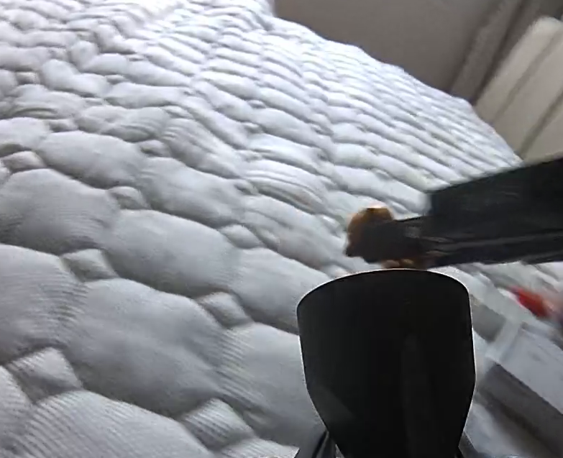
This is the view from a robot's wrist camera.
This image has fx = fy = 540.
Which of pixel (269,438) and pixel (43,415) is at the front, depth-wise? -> Pixel (43,415).
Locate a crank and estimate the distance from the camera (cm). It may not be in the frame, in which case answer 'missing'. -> missing
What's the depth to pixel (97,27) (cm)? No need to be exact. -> Roughly 57 cm.
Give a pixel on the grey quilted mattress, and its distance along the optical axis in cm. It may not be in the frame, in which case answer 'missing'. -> (58,193), 28 cm
